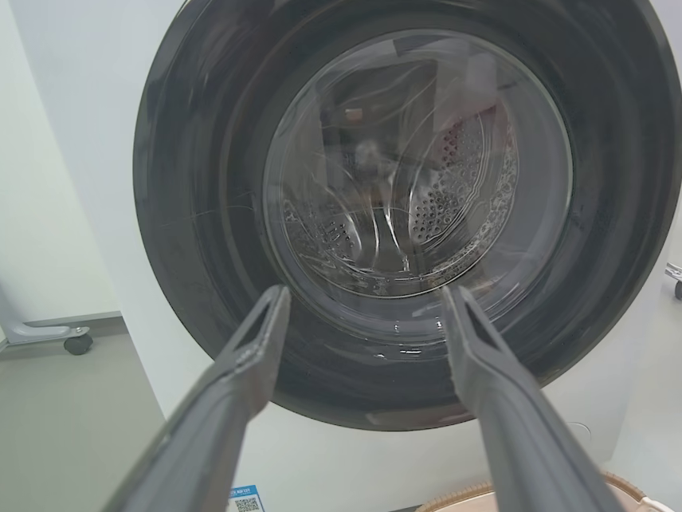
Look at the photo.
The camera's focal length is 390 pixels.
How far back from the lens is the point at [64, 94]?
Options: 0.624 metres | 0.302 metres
0.302 metres
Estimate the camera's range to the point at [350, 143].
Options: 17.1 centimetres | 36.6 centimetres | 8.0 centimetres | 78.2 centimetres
36.6 centimetres
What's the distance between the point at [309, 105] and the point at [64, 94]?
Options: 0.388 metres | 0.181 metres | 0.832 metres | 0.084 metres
0.181 metres
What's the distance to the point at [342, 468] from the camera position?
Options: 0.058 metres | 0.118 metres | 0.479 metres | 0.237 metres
0.479 metres
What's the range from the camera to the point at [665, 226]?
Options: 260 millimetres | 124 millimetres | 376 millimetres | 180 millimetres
376 millimetres
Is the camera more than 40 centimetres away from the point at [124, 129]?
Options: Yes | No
No
